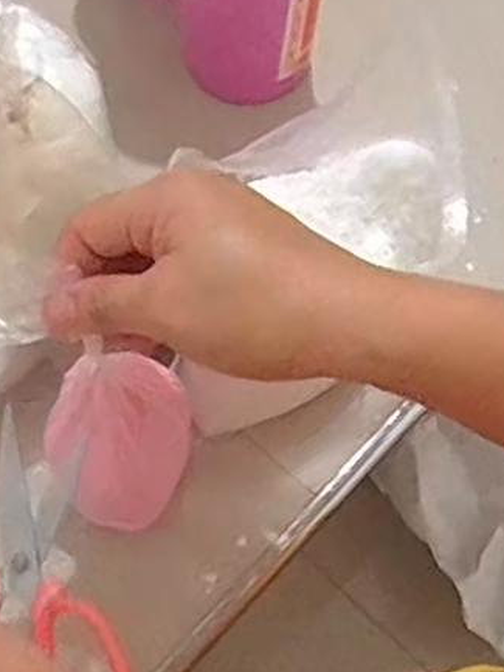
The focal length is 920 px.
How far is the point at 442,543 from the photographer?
41.14 inches

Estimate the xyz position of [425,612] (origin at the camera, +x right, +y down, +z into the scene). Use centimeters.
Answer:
(22.8, 36.2, 116.5)

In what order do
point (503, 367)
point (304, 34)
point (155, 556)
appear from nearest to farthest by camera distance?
point (503, 367) < point (155, 556) < point (304, 34)

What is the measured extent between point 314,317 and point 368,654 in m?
1.045

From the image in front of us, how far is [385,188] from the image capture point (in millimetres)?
458

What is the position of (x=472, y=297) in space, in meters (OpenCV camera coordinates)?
(0.071, -0.012, 0.298)

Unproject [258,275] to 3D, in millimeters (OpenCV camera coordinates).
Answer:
(2, -19, 294)

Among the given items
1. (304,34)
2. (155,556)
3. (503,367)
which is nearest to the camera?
(503,367)

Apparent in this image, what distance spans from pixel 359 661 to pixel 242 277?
1.067 meters

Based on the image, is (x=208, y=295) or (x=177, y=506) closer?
(x=208, y=295)

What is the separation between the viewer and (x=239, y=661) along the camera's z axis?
1.284 metres

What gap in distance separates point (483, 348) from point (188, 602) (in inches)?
8.70

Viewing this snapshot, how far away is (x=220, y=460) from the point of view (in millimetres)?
472

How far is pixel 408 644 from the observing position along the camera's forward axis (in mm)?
1194

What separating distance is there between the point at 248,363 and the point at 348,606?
1004mm

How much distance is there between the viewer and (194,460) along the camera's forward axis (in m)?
0.472

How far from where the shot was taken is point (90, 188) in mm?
452

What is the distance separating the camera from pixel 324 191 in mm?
456

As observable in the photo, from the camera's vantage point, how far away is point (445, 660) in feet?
3.836

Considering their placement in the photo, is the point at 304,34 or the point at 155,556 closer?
the point at 155,556

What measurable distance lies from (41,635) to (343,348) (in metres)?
0.159
